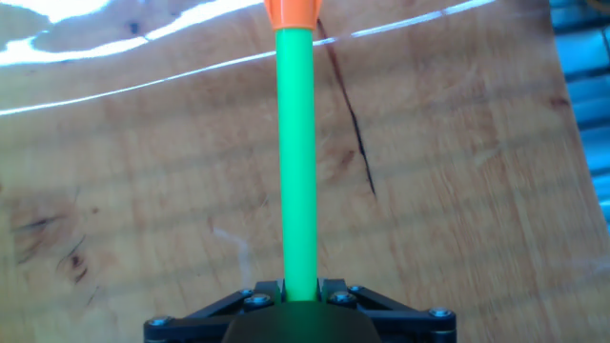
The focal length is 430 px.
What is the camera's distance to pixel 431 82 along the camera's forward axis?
335 mm

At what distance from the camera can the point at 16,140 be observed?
0.325m

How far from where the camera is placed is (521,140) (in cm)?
33.5

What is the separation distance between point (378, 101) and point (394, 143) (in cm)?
3.5

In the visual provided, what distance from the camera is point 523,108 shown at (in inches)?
13.23

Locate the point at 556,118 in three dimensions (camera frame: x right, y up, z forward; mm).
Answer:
(193, 38, 336)

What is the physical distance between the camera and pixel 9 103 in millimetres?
327

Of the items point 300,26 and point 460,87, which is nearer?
point 300,26

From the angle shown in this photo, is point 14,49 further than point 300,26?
Yes

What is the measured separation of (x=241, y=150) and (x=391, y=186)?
11.8 centimetres

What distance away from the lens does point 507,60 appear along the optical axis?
33.7 centimetres

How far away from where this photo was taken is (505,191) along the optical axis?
33.3 cm

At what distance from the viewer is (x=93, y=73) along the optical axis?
1.082ft

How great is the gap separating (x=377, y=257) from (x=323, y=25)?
7.26 inches

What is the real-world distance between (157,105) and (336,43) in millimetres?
146

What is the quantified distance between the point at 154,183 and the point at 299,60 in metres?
0.225

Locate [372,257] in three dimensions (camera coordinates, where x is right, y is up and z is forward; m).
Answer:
(0.049, -0.069, 0.329)

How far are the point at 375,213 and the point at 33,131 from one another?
0.871 feet

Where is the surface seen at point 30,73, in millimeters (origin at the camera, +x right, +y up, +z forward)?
(-210, 71, 328)

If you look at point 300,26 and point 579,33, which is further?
point 579,33

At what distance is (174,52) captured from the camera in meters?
0.332
